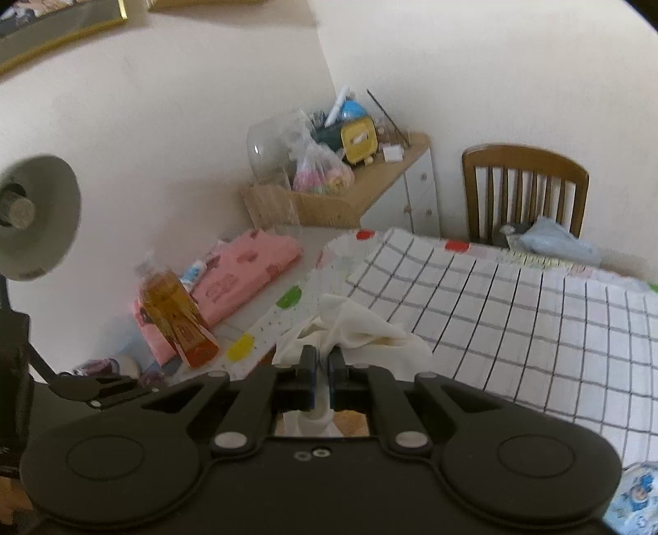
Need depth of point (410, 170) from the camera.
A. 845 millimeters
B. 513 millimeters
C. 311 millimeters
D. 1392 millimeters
A
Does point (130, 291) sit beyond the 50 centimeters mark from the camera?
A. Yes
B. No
A
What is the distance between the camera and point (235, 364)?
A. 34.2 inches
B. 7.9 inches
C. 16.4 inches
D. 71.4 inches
C
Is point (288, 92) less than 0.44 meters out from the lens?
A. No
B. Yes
A
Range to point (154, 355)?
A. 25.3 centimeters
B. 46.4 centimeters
B
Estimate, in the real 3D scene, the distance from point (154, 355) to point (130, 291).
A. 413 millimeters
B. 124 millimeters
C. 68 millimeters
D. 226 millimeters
D
